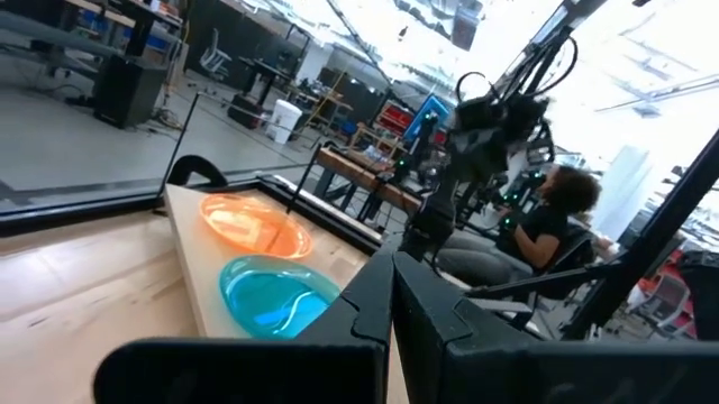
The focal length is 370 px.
**Find the person. Give the pixel, then the depth in feet. Format: JSON**
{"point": [551, 225], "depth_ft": 6.4}

